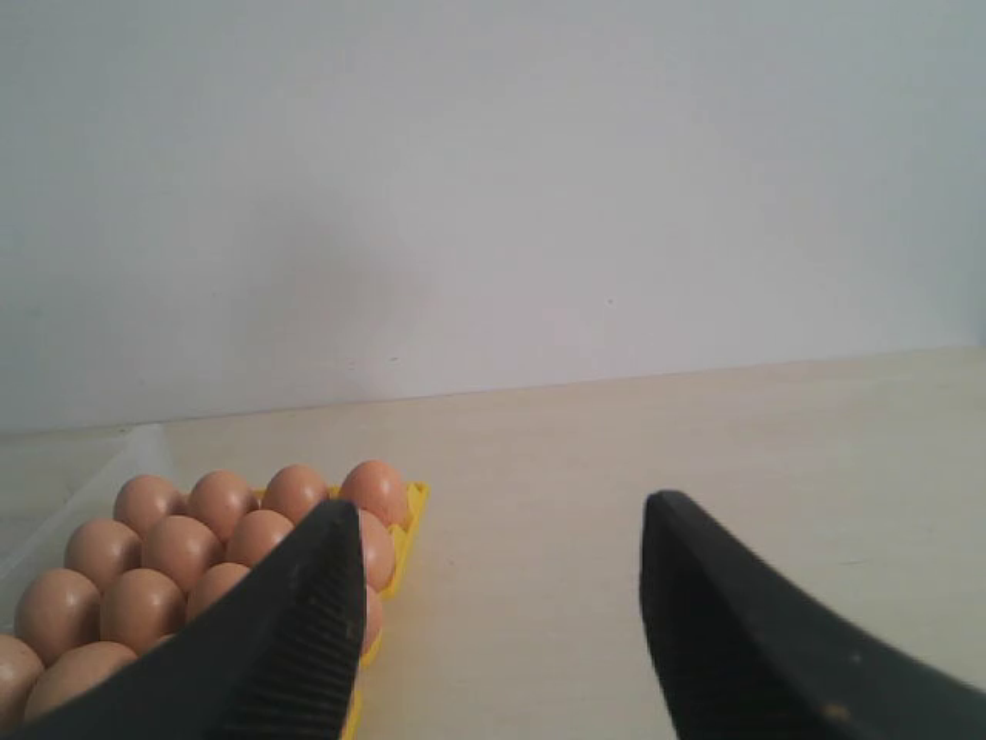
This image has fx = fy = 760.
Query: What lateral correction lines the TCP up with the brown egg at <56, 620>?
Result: Left: 21.2 centimeters
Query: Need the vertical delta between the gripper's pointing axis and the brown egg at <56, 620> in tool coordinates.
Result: Down: 18.5 centimeters
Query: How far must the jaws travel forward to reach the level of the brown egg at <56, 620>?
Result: 20.6 centimeters
